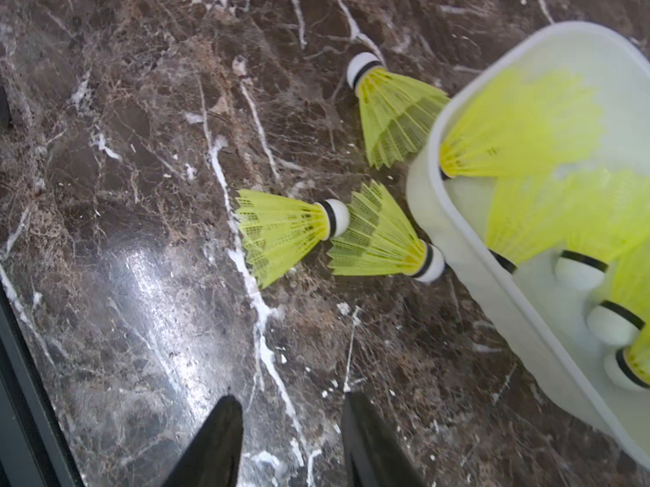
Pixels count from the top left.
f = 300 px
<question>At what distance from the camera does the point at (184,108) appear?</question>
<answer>227 millimetres</answer>
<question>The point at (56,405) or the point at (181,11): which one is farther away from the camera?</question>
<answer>the point at (181,11)</answer>
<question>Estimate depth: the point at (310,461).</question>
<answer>216 millimetres</answer>
